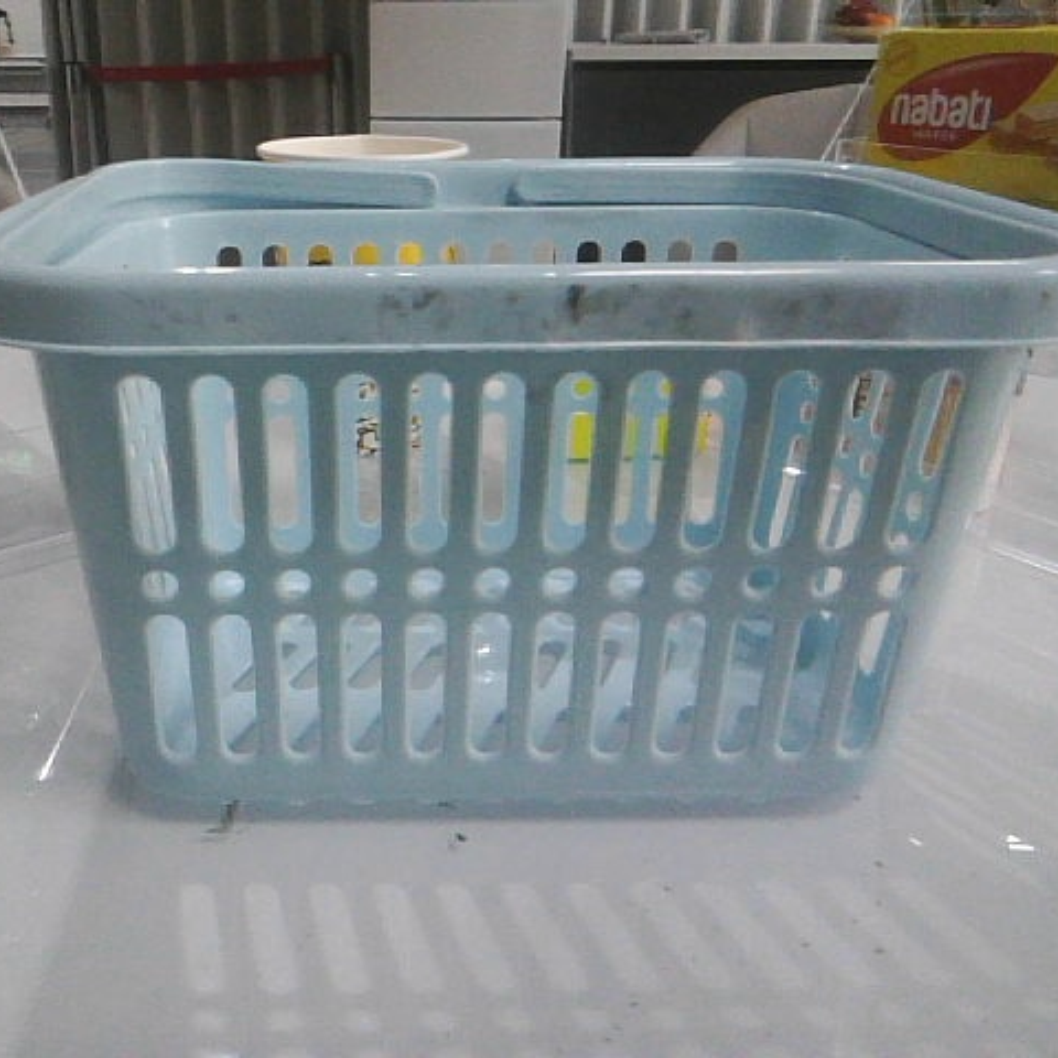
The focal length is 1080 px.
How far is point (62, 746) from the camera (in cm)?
39.1
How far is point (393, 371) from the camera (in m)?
0.281
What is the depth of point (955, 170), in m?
0.616
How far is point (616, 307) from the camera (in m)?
0.254
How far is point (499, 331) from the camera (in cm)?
25.6
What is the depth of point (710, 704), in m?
0.331
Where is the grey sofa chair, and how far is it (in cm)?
(805, 122), 162.5 cm
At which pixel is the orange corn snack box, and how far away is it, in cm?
(937, 437), 29.3 cm
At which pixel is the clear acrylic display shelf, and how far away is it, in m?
(1021, 139), 0.584 m
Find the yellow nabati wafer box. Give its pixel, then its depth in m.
(1008, 106), 0.586 m
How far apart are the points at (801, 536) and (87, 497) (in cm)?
20.1
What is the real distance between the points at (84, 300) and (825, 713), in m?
0.246
